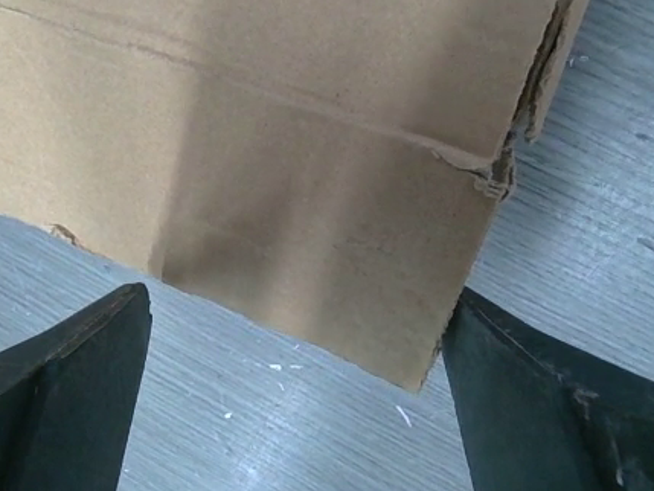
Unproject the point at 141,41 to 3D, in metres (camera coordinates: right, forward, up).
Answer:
(-0.040, 0.124, 0.043)

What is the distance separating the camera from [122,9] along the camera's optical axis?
122 millimetres

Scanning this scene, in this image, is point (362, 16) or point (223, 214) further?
point (223, 214)

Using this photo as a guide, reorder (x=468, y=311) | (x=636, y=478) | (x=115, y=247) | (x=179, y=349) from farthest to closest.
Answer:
(x=179, y=349)
(x=115, y=247)
(x=468, y=311)
(x=636, y=478)

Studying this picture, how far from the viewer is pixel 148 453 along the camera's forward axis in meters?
0.281

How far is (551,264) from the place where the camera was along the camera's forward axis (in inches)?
7.32

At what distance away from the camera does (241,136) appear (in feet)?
0.413

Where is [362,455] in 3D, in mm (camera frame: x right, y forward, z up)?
(14, 241, -83)

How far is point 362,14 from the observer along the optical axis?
4.32 inches

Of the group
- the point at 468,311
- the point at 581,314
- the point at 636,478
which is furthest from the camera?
the point at 581,314

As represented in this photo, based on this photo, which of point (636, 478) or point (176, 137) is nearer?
point (636, 478)

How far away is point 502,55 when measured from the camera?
10.4 centimetres

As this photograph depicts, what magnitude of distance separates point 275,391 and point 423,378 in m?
0.117

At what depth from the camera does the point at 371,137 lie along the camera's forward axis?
11.7 centimetres

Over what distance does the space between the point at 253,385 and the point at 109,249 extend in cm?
11.2

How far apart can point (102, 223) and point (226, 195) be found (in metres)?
0.036

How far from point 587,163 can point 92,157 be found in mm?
133

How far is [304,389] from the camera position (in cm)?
23.6

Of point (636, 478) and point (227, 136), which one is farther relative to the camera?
point (227, 136)

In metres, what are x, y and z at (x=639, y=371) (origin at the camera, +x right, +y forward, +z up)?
(0.097, 0.192, -0.039)

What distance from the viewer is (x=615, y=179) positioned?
6.69 inches

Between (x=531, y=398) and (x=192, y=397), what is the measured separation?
0.191 metres

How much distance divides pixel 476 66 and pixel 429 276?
0.141 feet
